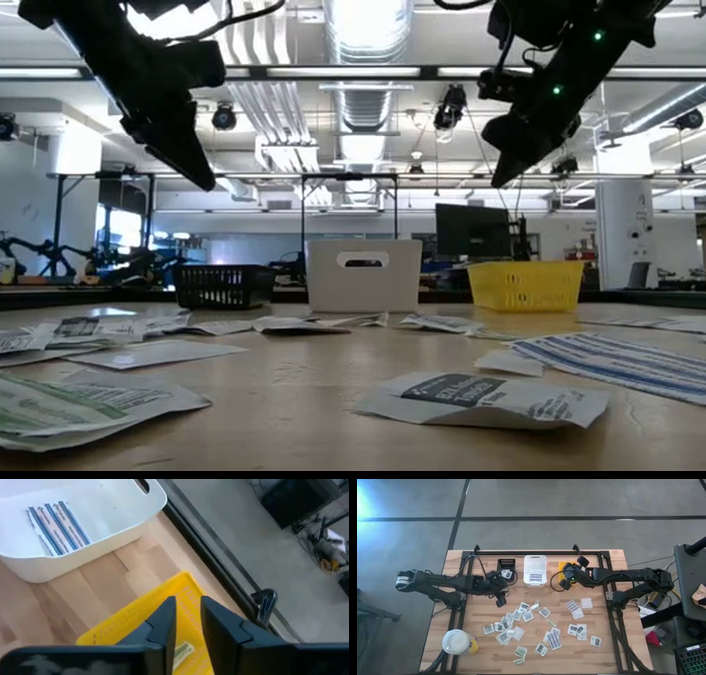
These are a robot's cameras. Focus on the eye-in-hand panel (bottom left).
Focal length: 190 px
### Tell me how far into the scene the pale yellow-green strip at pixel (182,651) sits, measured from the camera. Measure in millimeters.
256 mm

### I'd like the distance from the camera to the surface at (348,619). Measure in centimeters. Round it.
220 cm

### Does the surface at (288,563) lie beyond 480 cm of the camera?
no

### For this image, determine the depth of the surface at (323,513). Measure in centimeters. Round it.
256 cm

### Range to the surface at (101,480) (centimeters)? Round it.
31 cm

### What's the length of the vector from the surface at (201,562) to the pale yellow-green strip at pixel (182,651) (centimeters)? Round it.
16 cm

